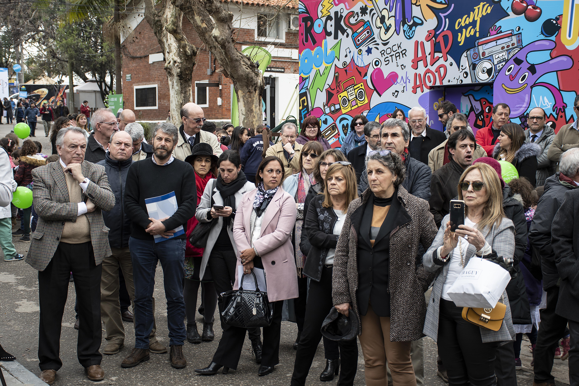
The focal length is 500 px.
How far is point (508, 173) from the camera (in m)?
5.449
